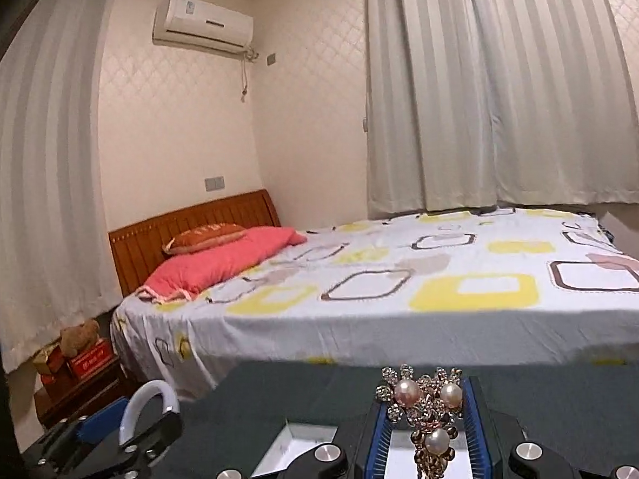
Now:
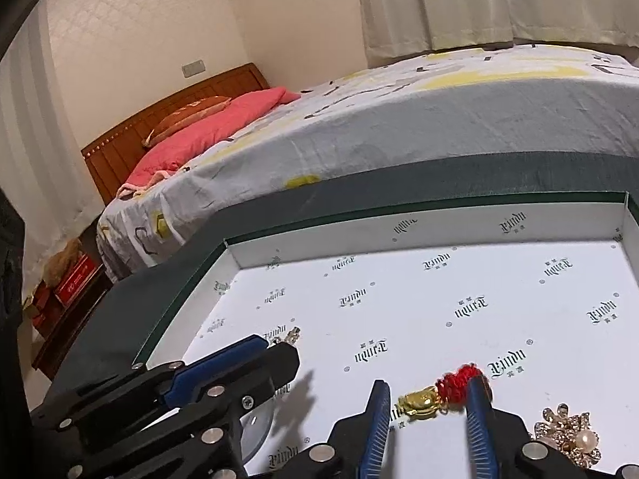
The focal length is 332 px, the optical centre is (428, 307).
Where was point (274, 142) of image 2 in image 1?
[300, 321]
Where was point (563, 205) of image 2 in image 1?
hidden
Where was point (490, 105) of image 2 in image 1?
[463, 328]
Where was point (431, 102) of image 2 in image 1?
[422, 321]
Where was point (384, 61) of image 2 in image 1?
[382, 215]
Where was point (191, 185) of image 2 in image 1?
[221, 327]
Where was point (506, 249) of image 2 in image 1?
[458, 454]
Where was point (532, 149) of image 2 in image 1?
[489, 361]
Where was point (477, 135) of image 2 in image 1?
[452, 349]
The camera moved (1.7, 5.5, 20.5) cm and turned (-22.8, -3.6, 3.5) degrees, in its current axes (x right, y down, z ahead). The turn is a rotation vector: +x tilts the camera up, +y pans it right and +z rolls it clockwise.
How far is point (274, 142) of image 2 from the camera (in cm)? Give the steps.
In image 1: (300, 321)
Lens distortion: too large to triangulate
Depth by eye ≈ 48.0 cm
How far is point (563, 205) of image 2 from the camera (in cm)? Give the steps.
In image 1: hidden, so can't triangulate
Depth by eye ≈ 18.8 cm
